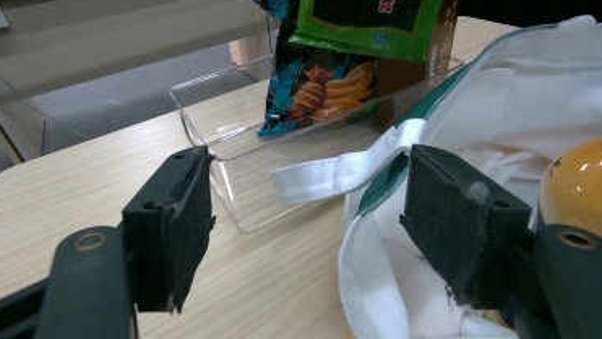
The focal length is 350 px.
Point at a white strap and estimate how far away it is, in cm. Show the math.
Location: (322, 179)
Opposite edges: (348, 152), (361, 186)
Size in pixels = sqrt((361 - 348)^2 + (186 - 152)^2) = 36 px
True size: about 2.1 cm
Depth = focal length * true size / size in pixels = 350 * 2.1 / 36 = 20.4 cm
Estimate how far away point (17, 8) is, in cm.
121.8
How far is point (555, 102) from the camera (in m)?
0.268
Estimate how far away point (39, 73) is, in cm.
134.7
